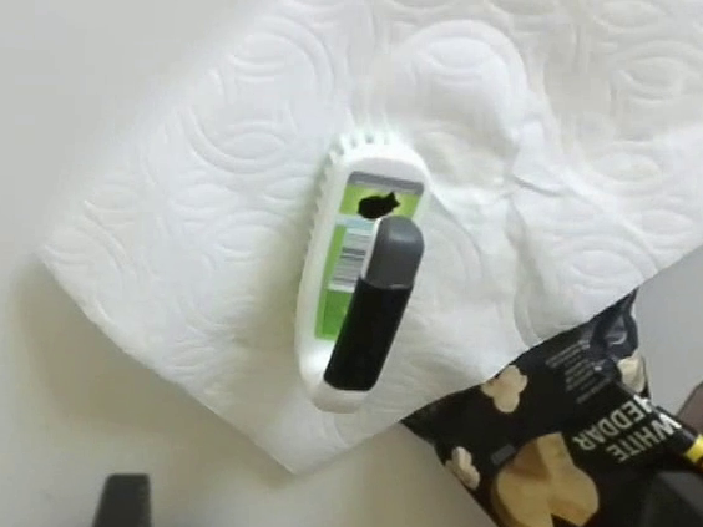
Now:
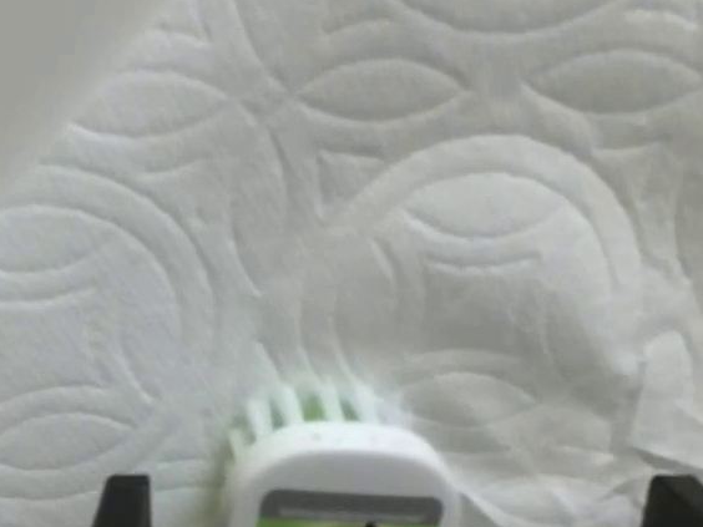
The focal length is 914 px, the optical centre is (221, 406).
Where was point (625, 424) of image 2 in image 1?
[510, 164]
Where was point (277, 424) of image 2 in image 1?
[353, 146]
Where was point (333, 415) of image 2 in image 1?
[379, 142]
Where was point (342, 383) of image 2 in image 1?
[384, 130]
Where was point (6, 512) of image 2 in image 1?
[222, 179]
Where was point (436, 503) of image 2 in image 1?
[422, 186]
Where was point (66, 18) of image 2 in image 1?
out of view
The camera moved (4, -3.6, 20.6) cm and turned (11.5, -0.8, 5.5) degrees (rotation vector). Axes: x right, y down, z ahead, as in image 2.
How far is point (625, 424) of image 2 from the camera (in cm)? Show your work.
Same point in image 1: (510, 164)
Lens distortion: small
Corrected for the turn = (510, 164) rotated by (-11.5, 0.8, -5.5) degrees = (499, 326)
Disparity in x = 499 - 625 = -126 px
Pixels from centre = 499 - 221 = 278 px
Depth = (focal length × move right - pixels from centre × move ahead) / disparity = (914 × 4 - 278 × 20.6) / (-126) = (3656 - 5726.8) / (-126) = -2070.8 / (-126) = 16.4 cm
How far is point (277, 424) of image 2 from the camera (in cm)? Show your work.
Same point in image 1: (353, 146)
Lens distortion: small
Corrected for the turn = (353, 146) rotated by (-11.5, 0.8, -5.5) degrees = (345, 324)
Disparity in y = 324 - 424 = -100 px
Pixels from centre = 324 - 406 = -82 px
Depth = (focal length × move down - pixels from centre × move ahead) / disparity = (914 × (-3.6) - (-82) × 20.6) / (-100) = (-3290.4 - (-1689.2)) / (-100) = -1601.2 / (-100) = 16.0 cm
